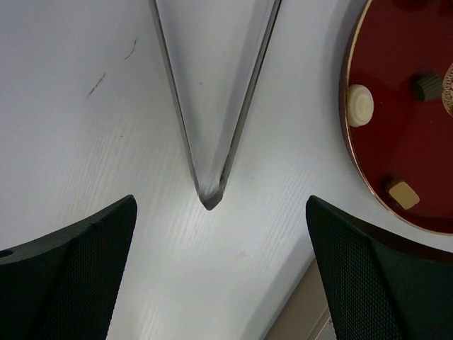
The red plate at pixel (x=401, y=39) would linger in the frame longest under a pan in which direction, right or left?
right

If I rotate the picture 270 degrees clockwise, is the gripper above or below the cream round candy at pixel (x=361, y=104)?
below

